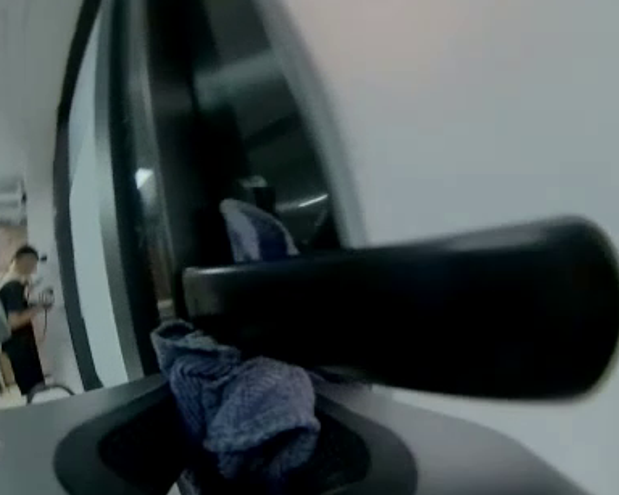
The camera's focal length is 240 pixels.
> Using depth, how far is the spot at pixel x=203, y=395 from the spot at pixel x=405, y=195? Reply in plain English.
Roughly 109 mm in a straight line.
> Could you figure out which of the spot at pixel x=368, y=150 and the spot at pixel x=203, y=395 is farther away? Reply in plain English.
I'd go with the spot at pixel x=368, y=150.
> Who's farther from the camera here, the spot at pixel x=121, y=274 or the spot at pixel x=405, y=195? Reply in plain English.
The spot at pixel x=121, y=274 sits farther back.
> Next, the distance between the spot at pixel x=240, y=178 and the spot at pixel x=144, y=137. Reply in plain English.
Roughly 71 mm in a straight line.
